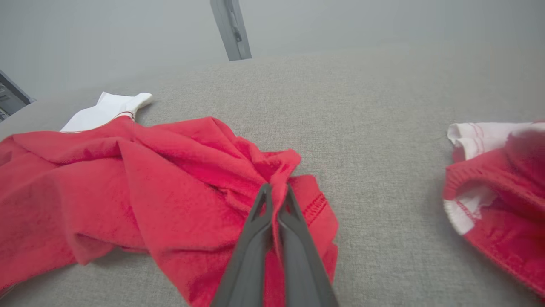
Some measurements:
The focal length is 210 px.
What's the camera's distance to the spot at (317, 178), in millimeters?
164
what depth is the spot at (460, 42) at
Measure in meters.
0.284
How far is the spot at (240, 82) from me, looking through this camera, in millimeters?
288
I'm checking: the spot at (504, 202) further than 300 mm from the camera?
no
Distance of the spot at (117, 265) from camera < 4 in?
no
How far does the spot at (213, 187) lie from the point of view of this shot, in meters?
0.133
